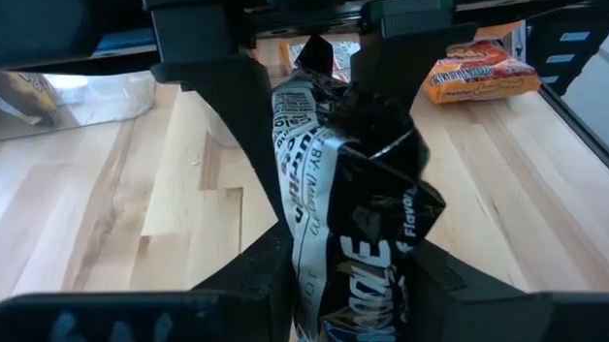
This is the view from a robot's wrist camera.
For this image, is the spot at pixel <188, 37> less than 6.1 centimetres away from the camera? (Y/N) N
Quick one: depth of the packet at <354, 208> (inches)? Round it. 3 inches
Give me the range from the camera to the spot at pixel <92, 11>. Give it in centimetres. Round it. 8 centimetres
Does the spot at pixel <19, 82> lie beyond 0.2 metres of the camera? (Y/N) Y
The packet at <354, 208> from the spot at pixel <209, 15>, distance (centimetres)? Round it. 7 centimetres
